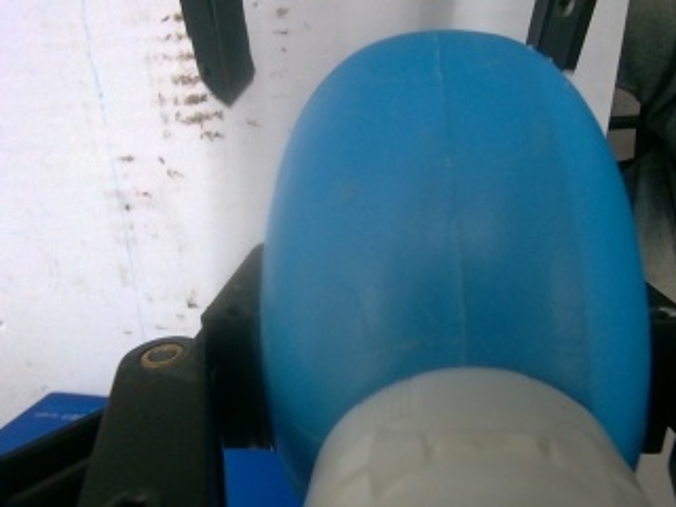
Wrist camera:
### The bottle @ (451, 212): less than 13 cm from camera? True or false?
True.

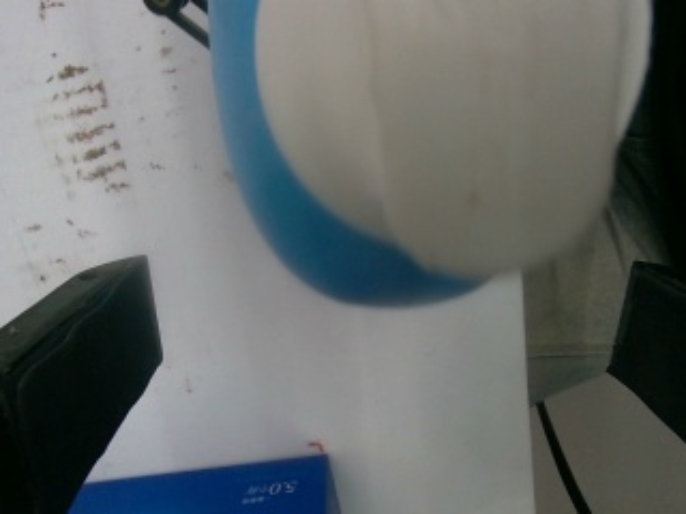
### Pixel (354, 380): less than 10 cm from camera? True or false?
False.

